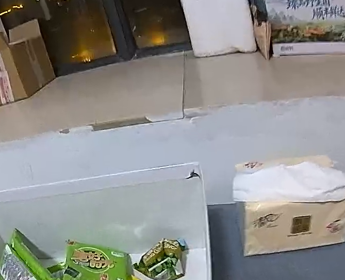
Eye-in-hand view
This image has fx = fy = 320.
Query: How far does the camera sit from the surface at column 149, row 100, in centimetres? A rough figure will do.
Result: 53 cm
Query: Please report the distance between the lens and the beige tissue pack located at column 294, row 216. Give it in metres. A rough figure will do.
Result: 0.32 m
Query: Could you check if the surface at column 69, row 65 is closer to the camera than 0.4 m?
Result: no
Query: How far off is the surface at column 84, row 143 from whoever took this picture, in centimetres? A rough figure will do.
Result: 48 cm
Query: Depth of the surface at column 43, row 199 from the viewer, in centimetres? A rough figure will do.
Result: 34 cm
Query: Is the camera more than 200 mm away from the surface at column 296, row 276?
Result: yes
